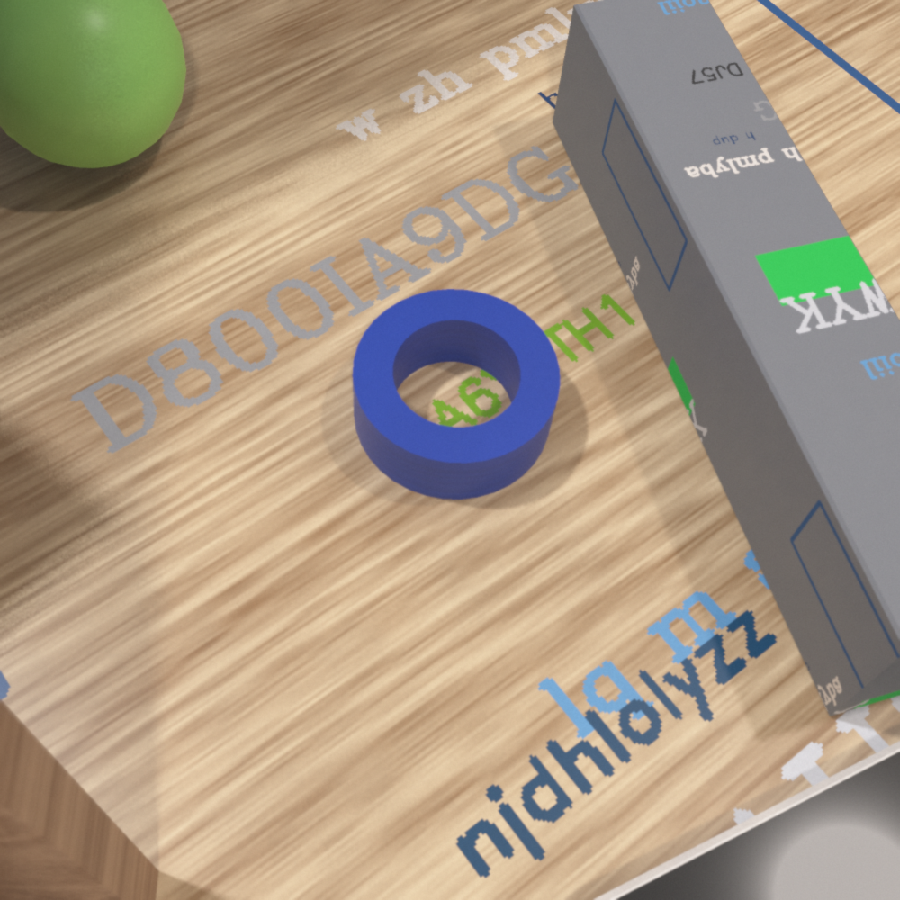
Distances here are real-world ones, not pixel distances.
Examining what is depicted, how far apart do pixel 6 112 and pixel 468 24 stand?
0.152m

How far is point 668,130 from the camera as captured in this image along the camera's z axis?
0.294 m

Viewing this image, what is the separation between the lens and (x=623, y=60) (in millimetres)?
306

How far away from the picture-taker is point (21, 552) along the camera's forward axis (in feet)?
0.903

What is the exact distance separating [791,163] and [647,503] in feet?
0.308

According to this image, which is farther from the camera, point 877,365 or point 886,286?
point 886,286

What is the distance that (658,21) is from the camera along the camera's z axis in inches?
12.40

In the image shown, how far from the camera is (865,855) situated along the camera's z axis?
0.798 feet

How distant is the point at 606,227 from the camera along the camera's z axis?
1.088ft

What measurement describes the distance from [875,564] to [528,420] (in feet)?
0.284

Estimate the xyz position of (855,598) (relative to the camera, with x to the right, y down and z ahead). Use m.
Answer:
(0.086, 0.031, 0.242)

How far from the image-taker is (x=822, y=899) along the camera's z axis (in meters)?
0.238

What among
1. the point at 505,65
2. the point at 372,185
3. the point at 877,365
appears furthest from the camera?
the point at 505,65

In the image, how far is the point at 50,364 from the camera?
302mm

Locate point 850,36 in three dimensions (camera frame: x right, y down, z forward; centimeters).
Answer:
(13.4, -13.9, 38.4)

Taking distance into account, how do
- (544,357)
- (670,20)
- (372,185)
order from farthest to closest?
(372,185) → (670,20) → (544,357)

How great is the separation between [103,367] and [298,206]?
7.5cm

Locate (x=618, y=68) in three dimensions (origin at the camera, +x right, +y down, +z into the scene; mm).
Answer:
(45, -101, 305)

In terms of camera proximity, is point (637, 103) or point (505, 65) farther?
point (505, 65)

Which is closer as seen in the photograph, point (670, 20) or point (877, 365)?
point (877, 365)

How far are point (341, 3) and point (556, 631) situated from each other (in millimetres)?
226

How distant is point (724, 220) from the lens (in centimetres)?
28.0
